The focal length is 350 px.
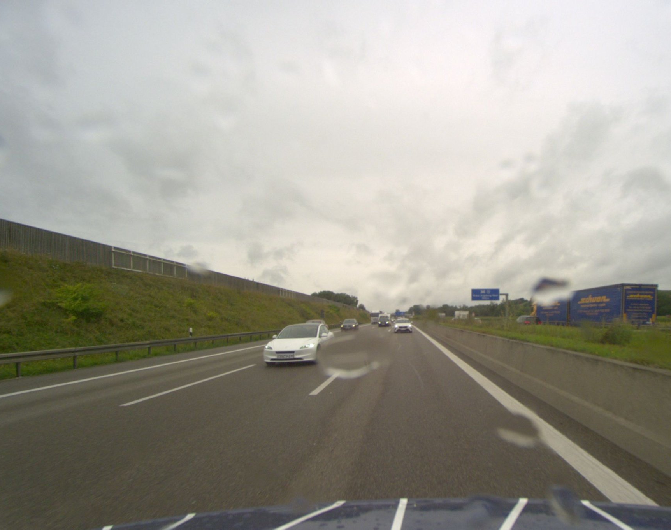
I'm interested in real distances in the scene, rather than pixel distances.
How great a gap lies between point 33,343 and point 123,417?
49.7ft

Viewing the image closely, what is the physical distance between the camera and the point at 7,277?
23.1 metres

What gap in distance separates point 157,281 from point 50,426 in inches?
1279

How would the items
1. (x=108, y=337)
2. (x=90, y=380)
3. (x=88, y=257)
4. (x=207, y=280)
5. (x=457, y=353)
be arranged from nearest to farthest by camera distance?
(x=90, y=380), (x=457, y=353), (x=108, y=337), (x=88, y=257), (x=207, y=280)

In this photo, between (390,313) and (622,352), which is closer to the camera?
(622,352)

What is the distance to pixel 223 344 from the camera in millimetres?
25772

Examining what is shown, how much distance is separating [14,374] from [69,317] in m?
9.00

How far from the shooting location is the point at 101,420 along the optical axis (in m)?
6.87

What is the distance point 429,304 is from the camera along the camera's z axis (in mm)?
64792

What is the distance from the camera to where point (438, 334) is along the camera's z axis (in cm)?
2505

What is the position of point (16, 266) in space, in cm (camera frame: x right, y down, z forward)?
(-1799, 47, 2499)

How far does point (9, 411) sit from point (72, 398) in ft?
3.66

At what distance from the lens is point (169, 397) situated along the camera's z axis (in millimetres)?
8632

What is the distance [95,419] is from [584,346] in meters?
10.0

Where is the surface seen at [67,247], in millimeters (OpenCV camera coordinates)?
(-19346, -899, 31527)

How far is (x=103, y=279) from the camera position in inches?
1209

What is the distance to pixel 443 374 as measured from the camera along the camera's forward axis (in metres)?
9.24

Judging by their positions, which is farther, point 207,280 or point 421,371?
point 207,280

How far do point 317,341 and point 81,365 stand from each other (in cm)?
1031

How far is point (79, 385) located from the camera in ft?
37.4

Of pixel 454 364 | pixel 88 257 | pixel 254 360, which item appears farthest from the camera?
pixel 88 257

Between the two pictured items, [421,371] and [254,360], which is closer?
[421,371]

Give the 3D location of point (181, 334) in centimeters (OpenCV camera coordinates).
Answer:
(-1115, 539, 2891)
